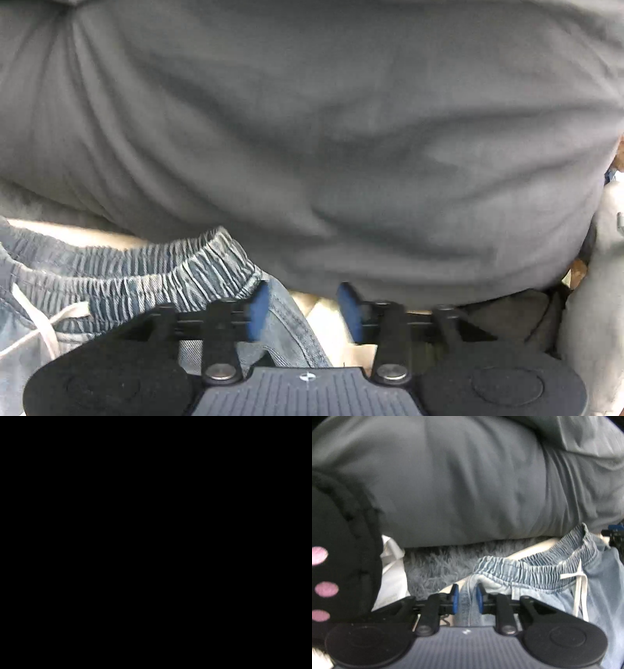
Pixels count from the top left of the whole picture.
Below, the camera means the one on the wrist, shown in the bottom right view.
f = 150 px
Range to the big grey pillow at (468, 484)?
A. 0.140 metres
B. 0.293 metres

A

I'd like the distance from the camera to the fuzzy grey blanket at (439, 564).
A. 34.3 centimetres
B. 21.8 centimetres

B

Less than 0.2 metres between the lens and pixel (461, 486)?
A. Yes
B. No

A

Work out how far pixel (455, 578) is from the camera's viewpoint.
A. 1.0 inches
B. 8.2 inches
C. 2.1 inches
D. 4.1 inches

B

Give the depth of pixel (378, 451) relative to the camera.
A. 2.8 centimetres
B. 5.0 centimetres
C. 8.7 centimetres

C

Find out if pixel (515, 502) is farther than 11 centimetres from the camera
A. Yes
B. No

A

